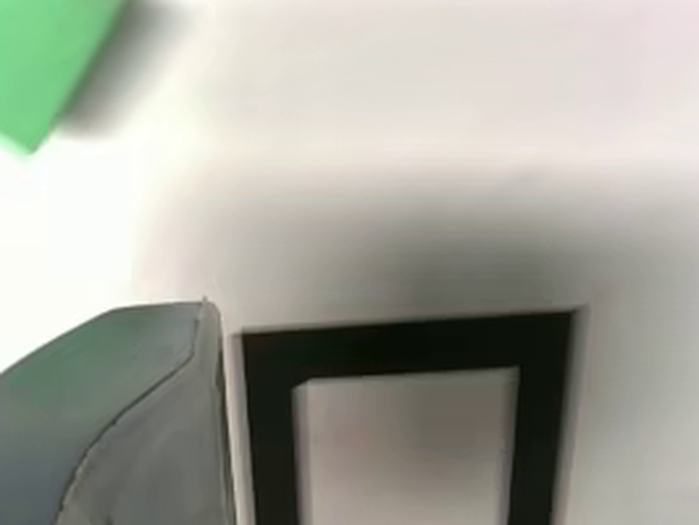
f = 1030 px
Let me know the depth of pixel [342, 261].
approximately 286 millimetres
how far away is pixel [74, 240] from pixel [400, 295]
approximately 91 millimetres
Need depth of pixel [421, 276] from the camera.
approximately 291 millimetres
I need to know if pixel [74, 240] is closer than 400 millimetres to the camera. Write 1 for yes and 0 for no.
1
